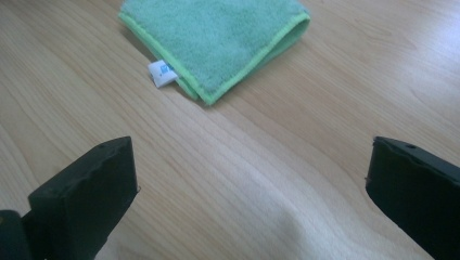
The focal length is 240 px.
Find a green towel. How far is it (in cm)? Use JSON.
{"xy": [216, 38], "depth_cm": 19.6}
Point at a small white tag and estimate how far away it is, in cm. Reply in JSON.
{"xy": [162, 72], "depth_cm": 18.9}
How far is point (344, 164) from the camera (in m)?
0.166
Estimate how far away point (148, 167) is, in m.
0.164
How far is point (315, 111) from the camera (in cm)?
18.5
